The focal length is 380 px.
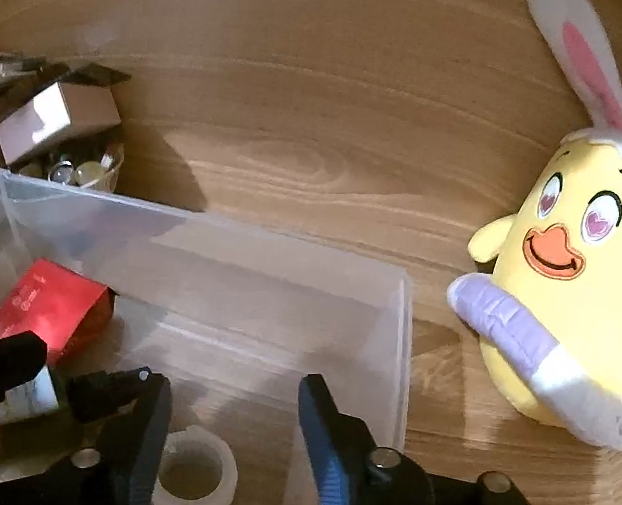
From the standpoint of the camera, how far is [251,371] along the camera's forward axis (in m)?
0.202

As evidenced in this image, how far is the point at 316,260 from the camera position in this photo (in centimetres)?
17.9

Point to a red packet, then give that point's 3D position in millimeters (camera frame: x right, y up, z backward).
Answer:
(40, 307), at (-145, -27, -168)

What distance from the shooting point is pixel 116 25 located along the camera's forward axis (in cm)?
23.0

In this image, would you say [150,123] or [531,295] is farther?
[150,123]

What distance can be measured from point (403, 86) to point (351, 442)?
9.08 inches

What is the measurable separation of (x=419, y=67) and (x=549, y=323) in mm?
176

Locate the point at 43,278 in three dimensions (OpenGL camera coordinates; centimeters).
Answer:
(-15.1, -1.2, -17.9)

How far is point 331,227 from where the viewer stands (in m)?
0.313

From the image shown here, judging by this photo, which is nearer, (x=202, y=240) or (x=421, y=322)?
(x=202, y=240)

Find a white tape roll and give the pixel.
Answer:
[194, 475]

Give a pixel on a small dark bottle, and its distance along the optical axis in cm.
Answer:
(33,394), 11.5 cm

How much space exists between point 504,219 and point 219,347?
22.7cm

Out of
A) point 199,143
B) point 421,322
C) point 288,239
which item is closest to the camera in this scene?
point 288,239

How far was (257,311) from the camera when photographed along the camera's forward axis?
204mm

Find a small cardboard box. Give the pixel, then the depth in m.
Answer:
(58, 118), 0.204 m

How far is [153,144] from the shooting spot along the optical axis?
288 millimetres

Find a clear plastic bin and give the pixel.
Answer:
(175, 214)

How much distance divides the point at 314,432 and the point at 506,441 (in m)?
0.169

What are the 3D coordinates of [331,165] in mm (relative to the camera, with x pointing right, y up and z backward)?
(17, 65, -284)

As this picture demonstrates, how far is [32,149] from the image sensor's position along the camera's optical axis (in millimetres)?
212

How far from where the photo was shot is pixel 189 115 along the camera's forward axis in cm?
27.2
